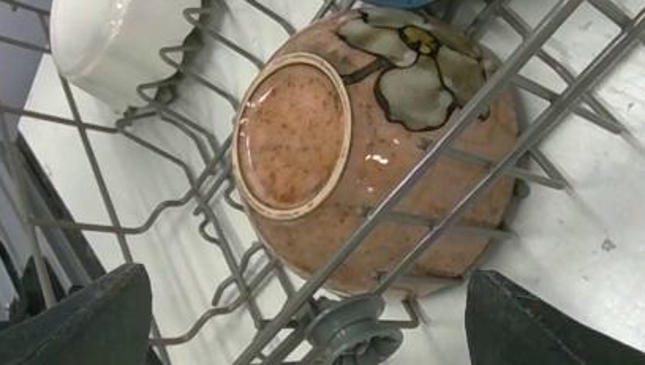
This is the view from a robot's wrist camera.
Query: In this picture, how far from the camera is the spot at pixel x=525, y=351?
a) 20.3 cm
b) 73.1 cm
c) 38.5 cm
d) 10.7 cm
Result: d
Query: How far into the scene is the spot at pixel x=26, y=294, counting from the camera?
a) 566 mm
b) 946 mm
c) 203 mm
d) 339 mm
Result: a
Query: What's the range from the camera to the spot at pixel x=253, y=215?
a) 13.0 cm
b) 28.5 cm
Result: b
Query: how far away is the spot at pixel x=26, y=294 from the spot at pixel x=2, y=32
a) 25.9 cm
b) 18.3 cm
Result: a
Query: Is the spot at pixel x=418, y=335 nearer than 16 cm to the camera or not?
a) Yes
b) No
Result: b
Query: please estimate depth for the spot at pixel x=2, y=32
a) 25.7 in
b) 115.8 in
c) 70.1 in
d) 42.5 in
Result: a
